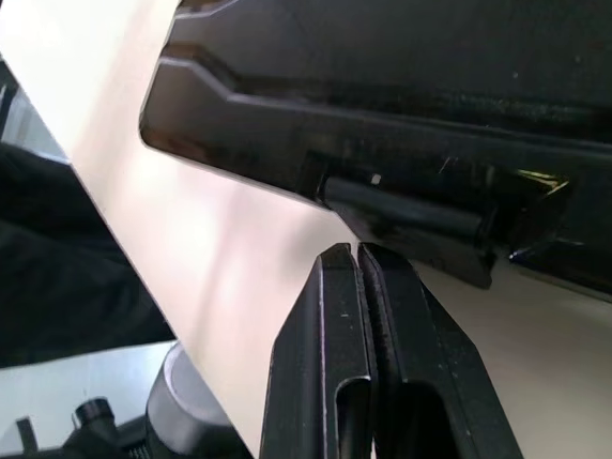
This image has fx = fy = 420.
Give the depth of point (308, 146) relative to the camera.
Roughly 80 millimeters.
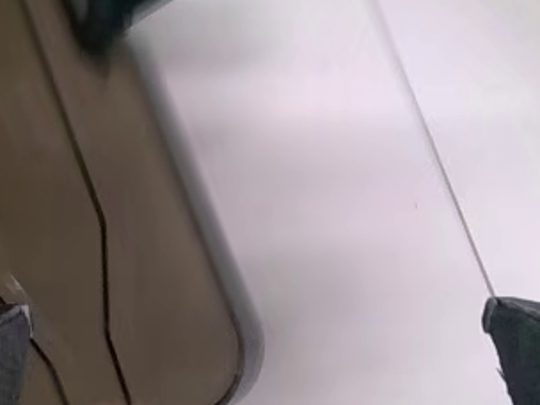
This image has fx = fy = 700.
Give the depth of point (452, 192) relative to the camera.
Roughly 321 millimeters.
